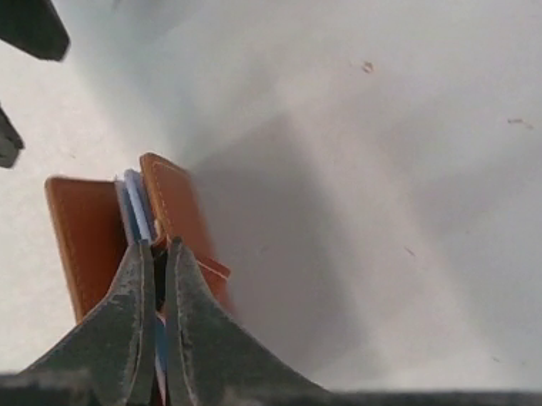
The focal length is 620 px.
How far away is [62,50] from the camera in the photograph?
235mm

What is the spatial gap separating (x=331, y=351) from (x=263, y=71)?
0.385 feet

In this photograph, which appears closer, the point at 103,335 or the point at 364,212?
the point at 103,335

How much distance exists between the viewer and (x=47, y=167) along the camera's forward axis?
0.910ft

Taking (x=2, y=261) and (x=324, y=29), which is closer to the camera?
(x=324, y=29)

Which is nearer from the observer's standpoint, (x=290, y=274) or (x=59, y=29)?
(x=59, y=29)

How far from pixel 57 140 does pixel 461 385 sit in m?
0.198

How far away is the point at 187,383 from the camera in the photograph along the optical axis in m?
0.071

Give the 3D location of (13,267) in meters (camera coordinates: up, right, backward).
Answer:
(-0.031, -0.123, -0.280)

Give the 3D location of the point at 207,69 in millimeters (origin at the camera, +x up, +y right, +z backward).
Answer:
(58, -28, -265)

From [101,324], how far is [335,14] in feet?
0.642

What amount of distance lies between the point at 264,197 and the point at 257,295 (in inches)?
1.61

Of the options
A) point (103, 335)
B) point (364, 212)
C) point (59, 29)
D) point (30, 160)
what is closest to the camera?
point (103, 335)

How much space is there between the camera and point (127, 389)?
68 mm

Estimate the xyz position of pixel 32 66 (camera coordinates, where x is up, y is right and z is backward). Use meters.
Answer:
(0.066, -0.115, -0.280)

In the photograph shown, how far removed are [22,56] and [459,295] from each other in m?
0.220

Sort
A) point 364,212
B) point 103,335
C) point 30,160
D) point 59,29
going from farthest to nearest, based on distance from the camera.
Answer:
1. point 30,160
2. point 364,212
3. point 59,29
4. point 103,335

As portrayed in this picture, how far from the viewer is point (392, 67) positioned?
0.251m

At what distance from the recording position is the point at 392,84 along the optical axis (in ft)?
0.824

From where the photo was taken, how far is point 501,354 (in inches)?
9.57

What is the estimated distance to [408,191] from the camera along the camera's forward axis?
0.819 ft

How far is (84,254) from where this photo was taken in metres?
0.188
